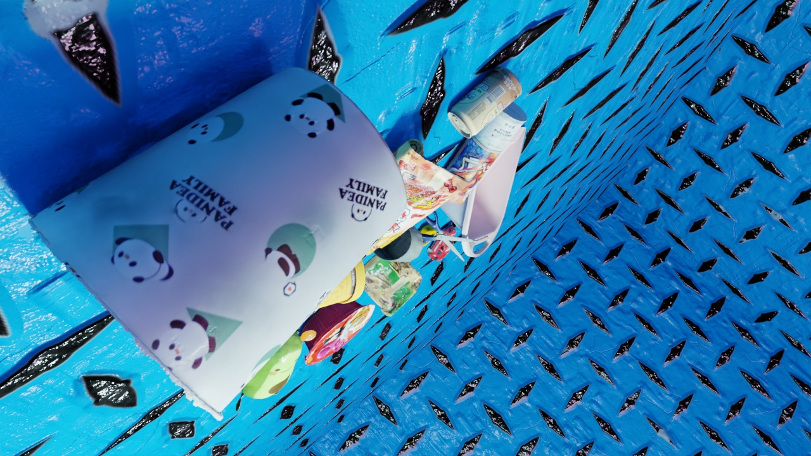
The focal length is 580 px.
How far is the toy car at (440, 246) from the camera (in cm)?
149.0
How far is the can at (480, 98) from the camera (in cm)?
93.8
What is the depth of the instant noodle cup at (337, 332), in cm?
128.6
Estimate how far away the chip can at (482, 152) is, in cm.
109.1
